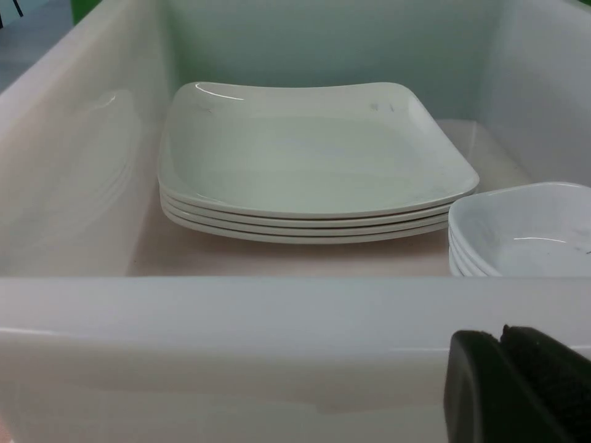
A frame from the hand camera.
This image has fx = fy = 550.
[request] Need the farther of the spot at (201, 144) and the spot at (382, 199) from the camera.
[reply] the spot at (201, 144)
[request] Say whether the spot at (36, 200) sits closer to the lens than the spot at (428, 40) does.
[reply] yes
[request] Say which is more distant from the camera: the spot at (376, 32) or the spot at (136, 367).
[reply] the spot at (376, 32)
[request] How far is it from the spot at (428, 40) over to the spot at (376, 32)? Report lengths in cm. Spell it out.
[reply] five centimetres
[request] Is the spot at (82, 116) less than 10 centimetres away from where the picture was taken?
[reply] no
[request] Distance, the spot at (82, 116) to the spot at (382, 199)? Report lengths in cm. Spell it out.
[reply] twenty-one centimetres
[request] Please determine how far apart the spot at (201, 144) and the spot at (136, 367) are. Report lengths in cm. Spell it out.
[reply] thirty-six centimetres
